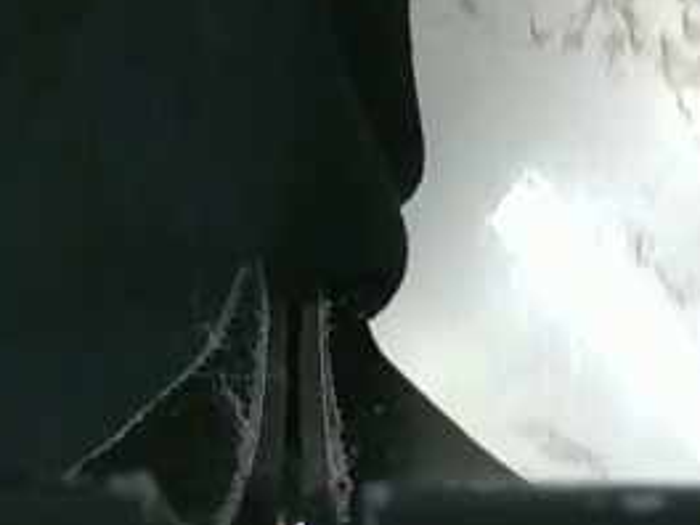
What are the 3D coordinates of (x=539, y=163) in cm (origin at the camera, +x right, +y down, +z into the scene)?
(4.1, -2.2, 22.7)

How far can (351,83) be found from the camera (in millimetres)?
214

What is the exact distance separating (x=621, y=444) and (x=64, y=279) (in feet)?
0.461

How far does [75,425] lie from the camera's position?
271 millimetres

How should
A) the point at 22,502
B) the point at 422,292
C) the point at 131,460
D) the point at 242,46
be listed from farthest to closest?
1. the point at 422,292
2. the point at 242,46
3. the point at 131,460
4. the point at 22,502

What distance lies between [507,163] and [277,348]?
13.0 centimetres

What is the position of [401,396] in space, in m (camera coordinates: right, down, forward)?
(0.005, 0.012, 0.097)

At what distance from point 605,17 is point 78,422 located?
164 mm

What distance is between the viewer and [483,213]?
0.237m

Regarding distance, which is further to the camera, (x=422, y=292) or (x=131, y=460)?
(x=422, y=292)

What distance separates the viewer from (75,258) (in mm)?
258

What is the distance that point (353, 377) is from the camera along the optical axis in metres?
0.101

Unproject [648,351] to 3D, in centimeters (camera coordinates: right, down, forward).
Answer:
(6.6, 1.9, 23.6)

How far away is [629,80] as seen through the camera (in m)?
0.213

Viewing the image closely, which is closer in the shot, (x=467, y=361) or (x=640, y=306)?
(x=640, y=306)

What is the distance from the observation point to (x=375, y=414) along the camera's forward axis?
9.2 cm

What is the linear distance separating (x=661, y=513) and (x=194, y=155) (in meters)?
0.200

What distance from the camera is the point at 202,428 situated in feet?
0.292

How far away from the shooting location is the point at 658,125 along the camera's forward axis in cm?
21.4

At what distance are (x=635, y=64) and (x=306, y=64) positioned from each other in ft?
0.221

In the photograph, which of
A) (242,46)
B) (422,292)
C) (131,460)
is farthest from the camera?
(422,292)
